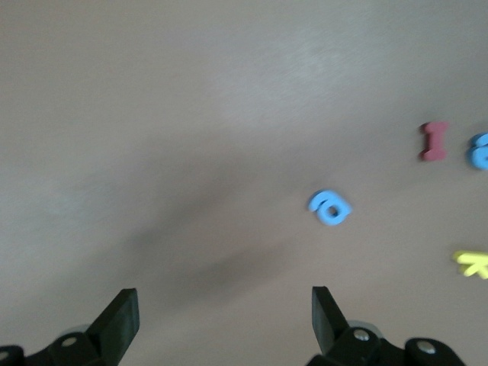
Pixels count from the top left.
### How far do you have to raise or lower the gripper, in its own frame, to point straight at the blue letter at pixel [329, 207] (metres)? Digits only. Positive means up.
0.027

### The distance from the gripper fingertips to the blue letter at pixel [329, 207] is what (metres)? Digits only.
0.135

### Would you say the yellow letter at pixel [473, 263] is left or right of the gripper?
right

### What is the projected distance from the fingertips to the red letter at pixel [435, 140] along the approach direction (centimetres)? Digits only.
9.0

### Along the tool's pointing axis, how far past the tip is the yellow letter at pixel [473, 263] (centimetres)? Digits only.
9.9

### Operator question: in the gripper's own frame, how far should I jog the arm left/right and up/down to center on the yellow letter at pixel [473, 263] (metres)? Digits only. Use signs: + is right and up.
(0.220, -0.024)

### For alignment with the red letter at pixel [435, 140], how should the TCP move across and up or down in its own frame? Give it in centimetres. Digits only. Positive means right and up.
(17.0, 8.6)

